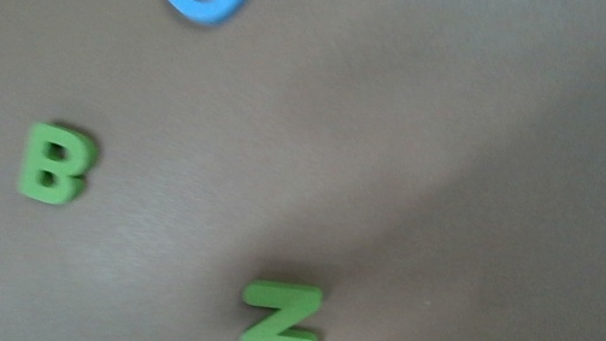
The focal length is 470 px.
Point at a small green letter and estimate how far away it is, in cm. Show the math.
Pixel: (59, 154)
Edges: (46, 201), (67, 130)
Span in the image = sqrt((67 - 46)**2 + (201 - 130)**2) = 74 px
True span ~ 3.1 cm
Depth = focal length * true span / span in the image = 470 * 3.1 / 74 = 19.7 cm
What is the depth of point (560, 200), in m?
0.187
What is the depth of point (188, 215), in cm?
19.8
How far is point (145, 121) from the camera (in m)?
0.194
